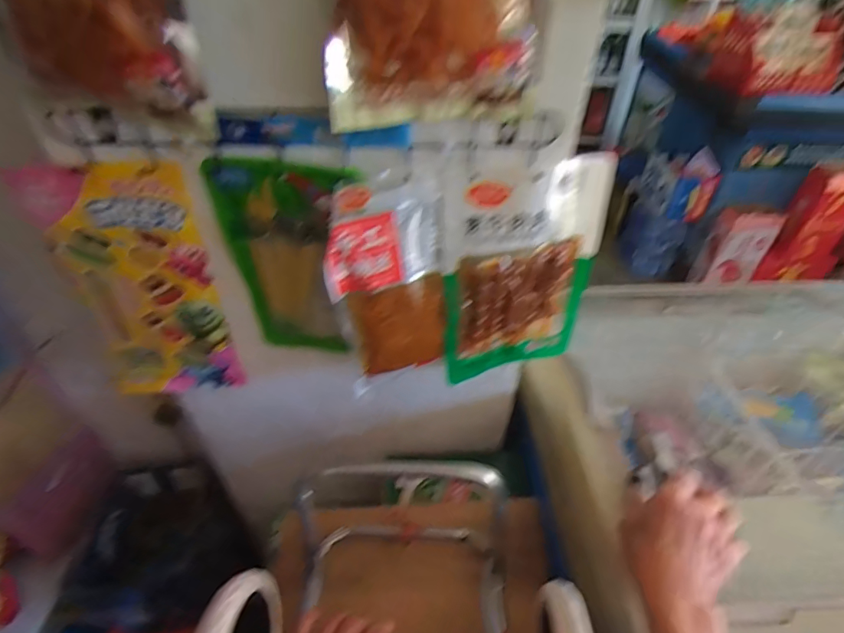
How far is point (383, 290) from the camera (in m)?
0.458
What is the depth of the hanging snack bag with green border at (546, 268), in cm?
50.6
